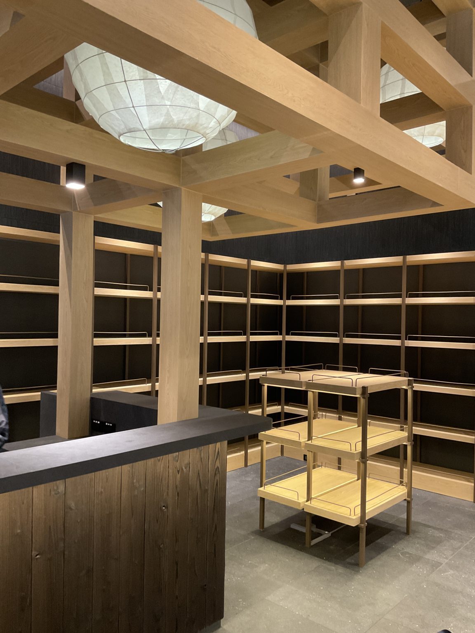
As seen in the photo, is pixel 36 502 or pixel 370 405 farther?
pixel 370 405

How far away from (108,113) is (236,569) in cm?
296

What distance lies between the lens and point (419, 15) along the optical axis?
2.15 metres

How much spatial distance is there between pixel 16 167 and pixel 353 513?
353 cm

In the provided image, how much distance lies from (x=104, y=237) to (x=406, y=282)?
294 cm

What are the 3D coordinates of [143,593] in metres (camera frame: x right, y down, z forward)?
(-0.40, 1.17, 2.20)

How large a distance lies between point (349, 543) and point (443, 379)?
219cm

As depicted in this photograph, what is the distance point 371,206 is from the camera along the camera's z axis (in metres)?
2.72

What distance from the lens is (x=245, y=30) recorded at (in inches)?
50.8

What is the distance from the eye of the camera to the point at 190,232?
2398 millimetres

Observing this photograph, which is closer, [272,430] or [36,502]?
[36,502]

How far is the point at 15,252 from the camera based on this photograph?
4.04 meters

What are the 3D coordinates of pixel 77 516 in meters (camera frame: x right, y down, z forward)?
(-0.60, 0.75, 1.96)

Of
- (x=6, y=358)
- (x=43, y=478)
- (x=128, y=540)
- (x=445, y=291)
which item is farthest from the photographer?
(x=445, y=291)

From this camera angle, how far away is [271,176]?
78.2 inches

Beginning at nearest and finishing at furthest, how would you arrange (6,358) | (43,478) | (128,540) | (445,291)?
(43,478)
(128,540)
(6,358)
(445,291)

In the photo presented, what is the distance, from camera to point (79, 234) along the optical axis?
2.92 m

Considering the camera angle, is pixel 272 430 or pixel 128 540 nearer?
pixel 128 540

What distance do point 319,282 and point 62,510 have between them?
4777 millimetres

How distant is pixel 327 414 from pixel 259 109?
16.3ft

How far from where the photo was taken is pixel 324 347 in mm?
6230

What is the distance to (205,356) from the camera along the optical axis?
16.9 feet

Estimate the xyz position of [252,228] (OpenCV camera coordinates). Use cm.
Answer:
(10, -58, 342)
